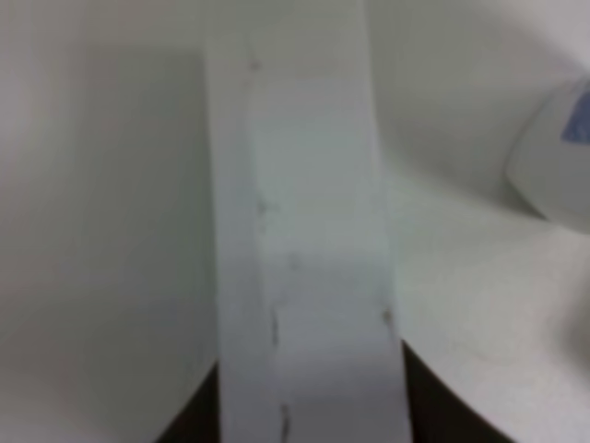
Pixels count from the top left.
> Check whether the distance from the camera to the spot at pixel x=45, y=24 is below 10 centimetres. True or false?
False
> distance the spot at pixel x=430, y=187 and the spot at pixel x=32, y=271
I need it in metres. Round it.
~0.14 metres
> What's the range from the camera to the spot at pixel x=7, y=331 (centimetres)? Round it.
~19 centimetres
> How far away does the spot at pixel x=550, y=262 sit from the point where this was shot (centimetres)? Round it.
~20 centimetres
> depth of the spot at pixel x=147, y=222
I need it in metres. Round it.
~0.19 metres
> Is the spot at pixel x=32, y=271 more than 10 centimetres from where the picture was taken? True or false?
True
